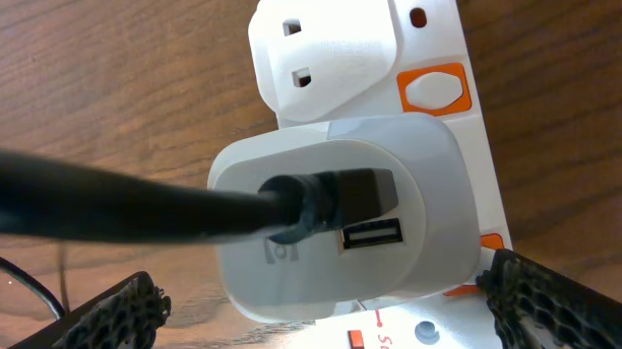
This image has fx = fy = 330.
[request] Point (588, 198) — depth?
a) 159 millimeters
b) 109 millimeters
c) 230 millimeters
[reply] b
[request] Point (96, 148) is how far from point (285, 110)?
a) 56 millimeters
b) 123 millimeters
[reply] b
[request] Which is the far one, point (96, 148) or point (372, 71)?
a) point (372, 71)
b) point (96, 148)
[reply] b
